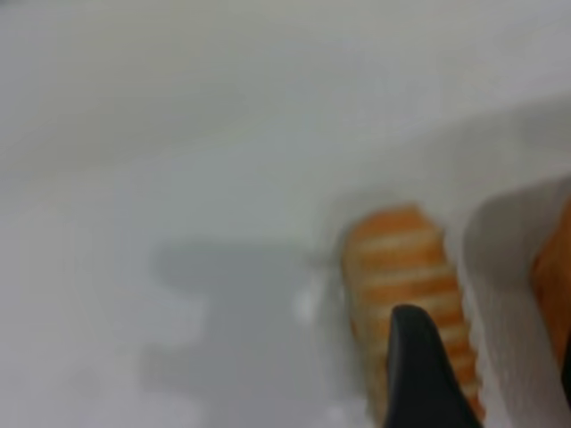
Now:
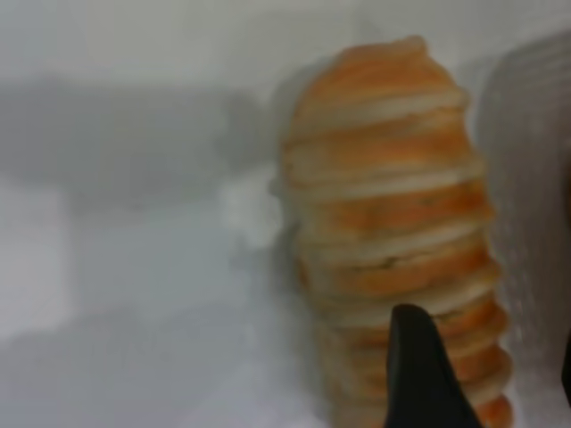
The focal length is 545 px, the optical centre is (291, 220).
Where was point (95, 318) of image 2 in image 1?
[240, 368]
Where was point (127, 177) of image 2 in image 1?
[257, 289]
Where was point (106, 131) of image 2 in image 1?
[247, 265]
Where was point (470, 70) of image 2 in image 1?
[461, 219]
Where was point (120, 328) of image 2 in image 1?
[253, 374]
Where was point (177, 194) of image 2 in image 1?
[283, 298]
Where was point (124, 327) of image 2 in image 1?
[255, 374]
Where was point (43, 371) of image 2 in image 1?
[212, 397]
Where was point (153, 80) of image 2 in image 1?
[271, 237]
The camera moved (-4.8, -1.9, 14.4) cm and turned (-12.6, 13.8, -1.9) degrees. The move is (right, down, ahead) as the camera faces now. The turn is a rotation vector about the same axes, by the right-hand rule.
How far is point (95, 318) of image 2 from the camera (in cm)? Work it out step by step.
Same point in image 1: (240, 368)
Lens distortion: small
Corrected for the turn = (240, 368) rotated by (12.6, -13.8, 1.9) degrees = (103, 245)
Shift in y = 245 - 318 = -73 px
Pixels from centre = 245 - 220 = 25 px
Depth = (focal length * move down - pixels from centre * move ahead) / shift = (545 * (-1.9) - 25 * 14.4) / (-73) = (-1035.5 - 360) / (-73) = -1395.5 / (-73) = 19.1 cm
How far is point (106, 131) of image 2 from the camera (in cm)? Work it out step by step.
Same point in image 1: (247, 265)
Lens distortion: small
Corrected for the turn = (247, 265) rotated by (12.6, -13.8, 1.9) degrees = (109, 139)
Shift in y = 139 - 131 = 8 px, too small to triangulate
Depth: about 18.4 cm
